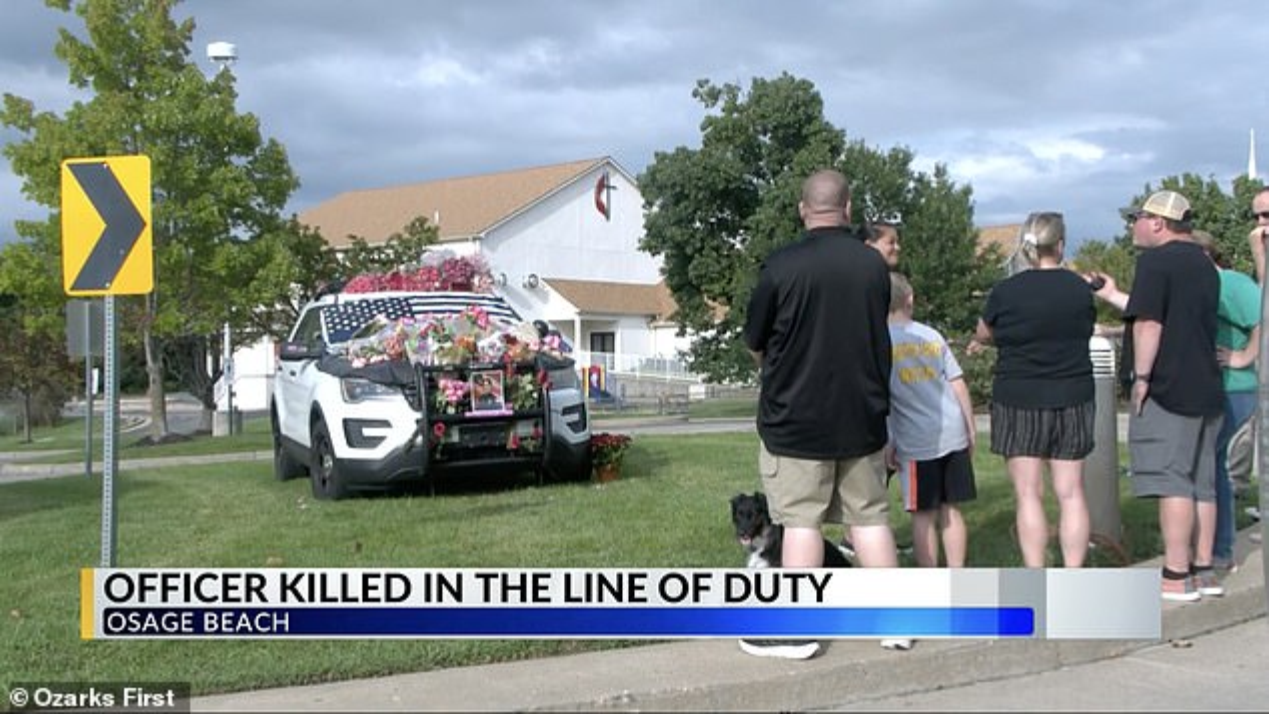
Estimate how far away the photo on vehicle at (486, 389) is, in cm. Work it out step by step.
Endpoints: (487, 370), (487, 414)
Actual span ≈ 35.0 cm
Span in the image = 414 - 370 = 44 px
Focal length ≈ 1220 px
Depth = focal length · actual span / span in the image = 1220 · 35.0 / 44 = 970.5 cm
